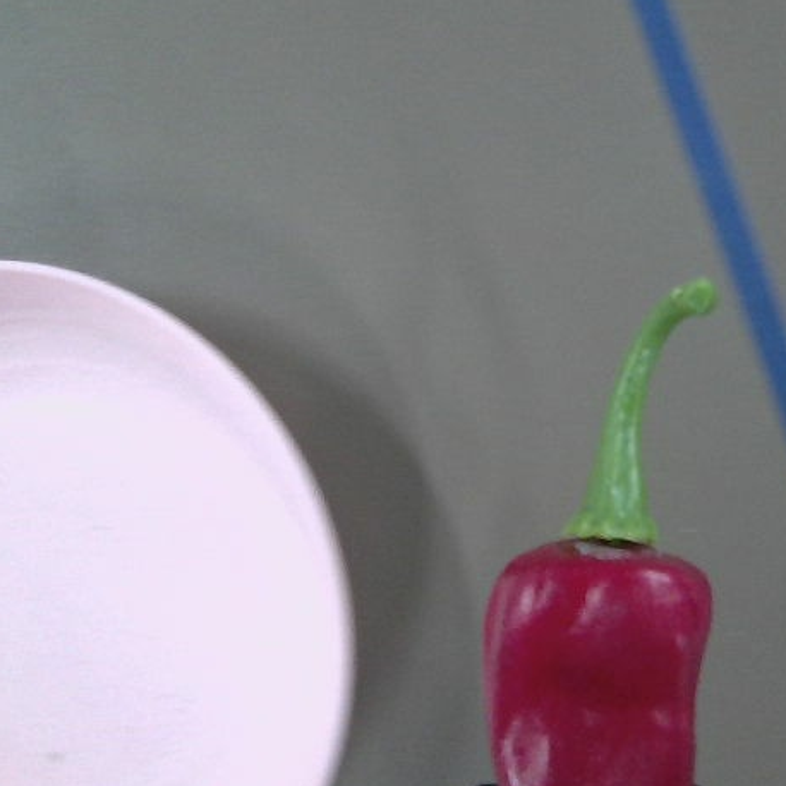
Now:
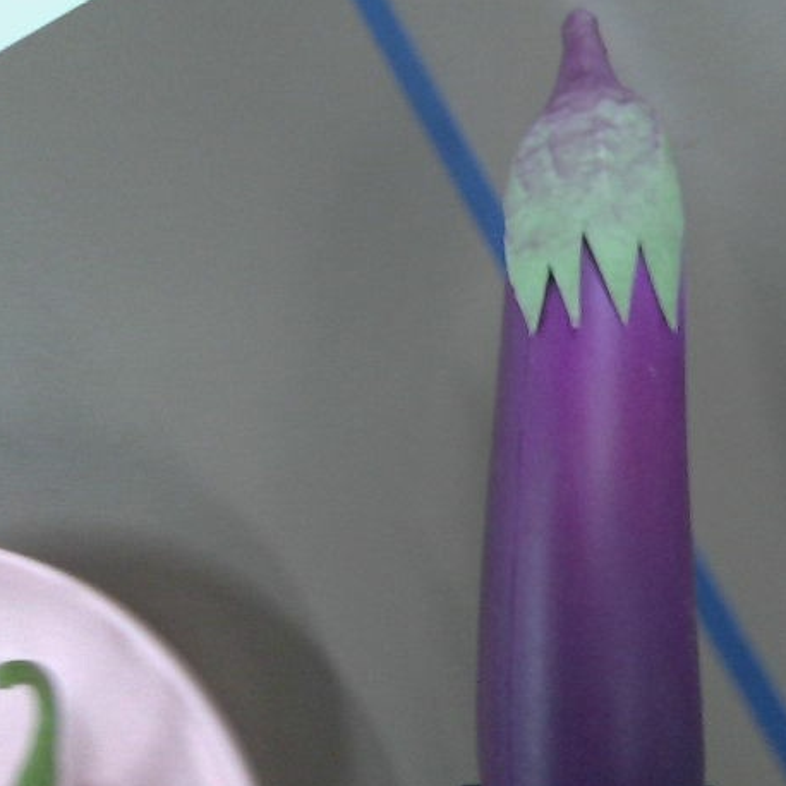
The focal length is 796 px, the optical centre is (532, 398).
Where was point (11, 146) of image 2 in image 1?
out of view
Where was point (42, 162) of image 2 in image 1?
out of view
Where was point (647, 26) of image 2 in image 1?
out of view
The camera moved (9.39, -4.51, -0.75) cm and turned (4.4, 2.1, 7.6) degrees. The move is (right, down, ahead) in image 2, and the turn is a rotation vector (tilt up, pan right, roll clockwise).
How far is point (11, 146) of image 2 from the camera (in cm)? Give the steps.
Match in image 1: out of view, so can't triangulate
Depth: about 25.6 cm
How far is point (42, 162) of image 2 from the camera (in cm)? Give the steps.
Match in image 1: out of view, so can't triangulate
Depth: about 25.5 cm
